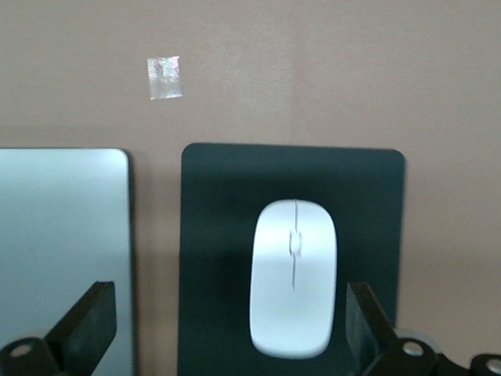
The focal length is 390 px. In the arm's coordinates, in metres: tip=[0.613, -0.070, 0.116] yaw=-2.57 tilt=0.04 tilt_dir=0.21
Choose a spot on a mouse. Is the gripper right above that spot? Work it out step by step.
Mouse: pixel (295, 239)
Where the gripper would land: (249, 215)
Error right in the picture: about 0.033 m
Error up in the picture: about -0.013 m
Picture right, in the arm's axes = (cos(yaw), sin(yaw)) = (cos(-2.57), sin(-2.57)) = (-0.841, -0.541)
Picture up, in the arm's axes = (-sin(yaw), cos(yaw)) = (0.541, -0.841)
Move = error right * picture right + error up * picture up = 0.033 * (-0.841, -0.541) + (-0.013) * (0.541, -0.841) = (-0.035, -0.007) m
New position = tip + move = (0.613, -0.070) + (-0.035, -0.007) = (0.578, -0.077) m
Distance to move = sqrt((-0.035)^2 + (-0.007)^2) = 0.036 m
Lined up (within 0.02 m)? 0.036 >= 0.02, so no
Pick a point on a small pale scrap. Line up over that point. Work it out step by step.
Small pale scrap: pixel (162, 68)
Where the gripper would land: (249, 215)
Error right in the picture: about -0.060 m
Error up in the picture: about 0.108 m
Picture right, in the arm's axes = (cos(yaw), sin(yaw)) = (cos(-2.57), sin(-2.57)) = (-0.841, -0.541)
Picture up, in the arm's axes = (-sin(yaw), cos(yaw)) = (0.541, -0.841)
Move = error right * picture right + error up * picture up = -0.060 * (-0.841, -0.541) + 0.108 * (0.541, -0.841) = (0.109, -0.058) m
New position = tip + move = (0.613, -0.070) + (0.109, -0.058) = (0.722, -0.128) m
Distance to move = sqrt(0.109^2 + (-0.058)^2) = 0.123 m
Lined up to begin with (within 0.02 m)? 0.123 >= 0.02, so no
